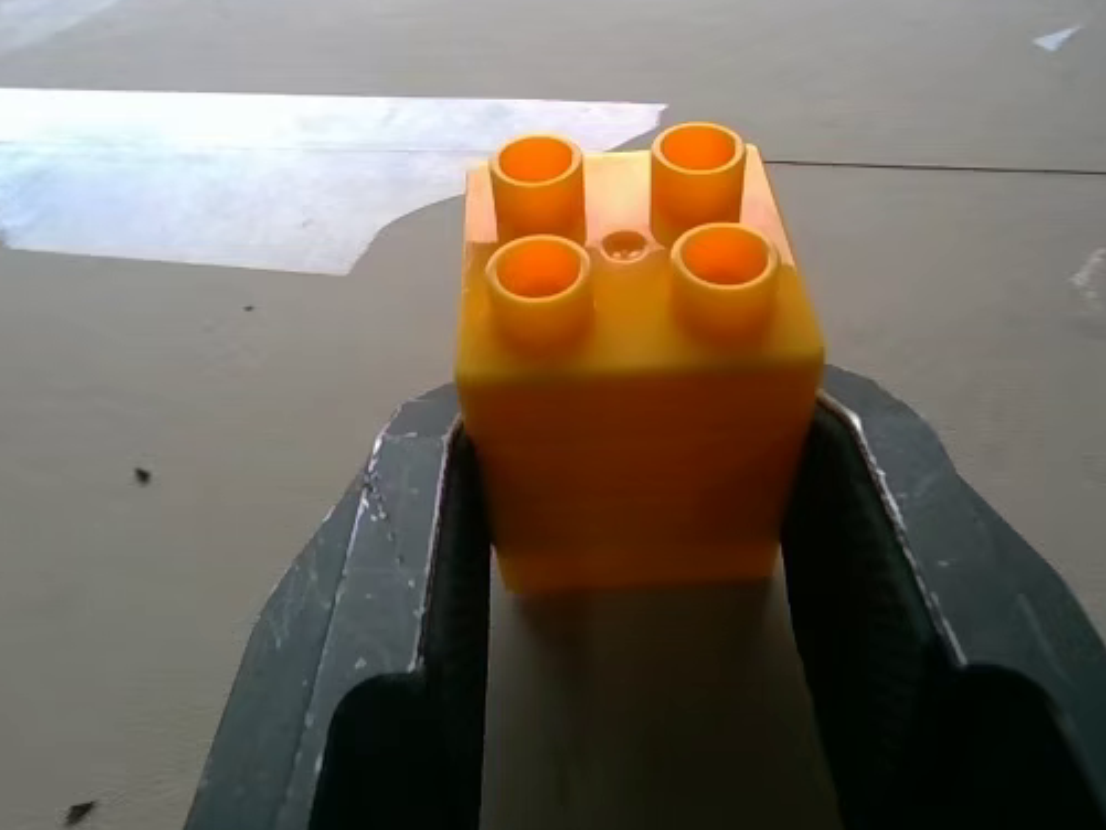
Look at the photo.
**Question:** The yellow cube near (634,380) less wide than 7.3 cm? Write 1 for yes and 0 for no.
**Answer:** 1

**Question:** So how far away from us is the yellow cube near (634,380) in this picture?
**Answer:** About 7.4 cm.

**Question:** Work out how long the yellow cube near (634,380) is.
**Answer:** About 4.9 cm.

